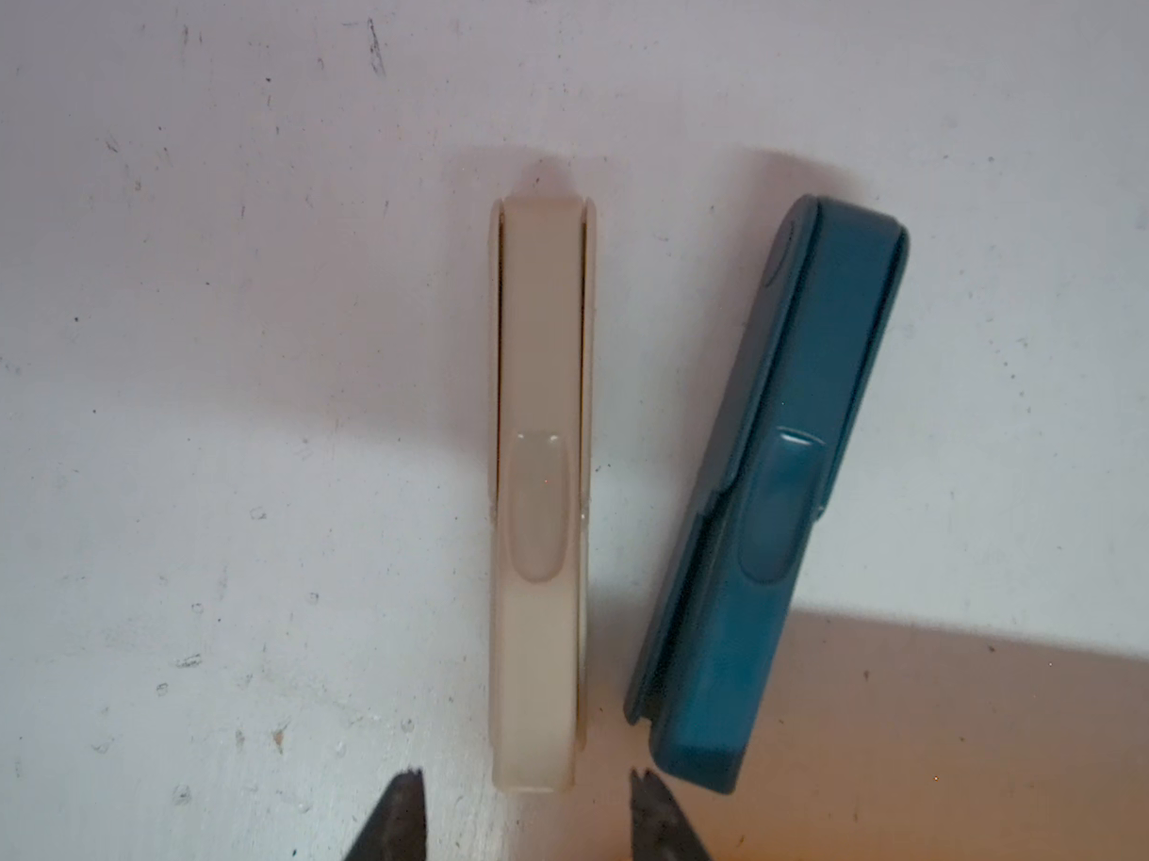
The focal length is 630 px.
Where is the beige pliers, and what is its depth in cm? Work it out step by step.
Pixel: (540, 488)
Endpoints: (492, 494), (587, 495)
Span in pixels = √((587 − 492)² + (495 − 494)²) = 95 px
Actual span ≈ 2.3 cm
Depth = focal length × actual span / span in pixels = 630 × 2.3 / 95 = 15.3 cm
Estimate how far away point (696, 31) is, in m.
0.185
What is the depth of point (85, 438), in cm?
19.5
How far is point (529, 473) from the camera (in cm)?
15.5
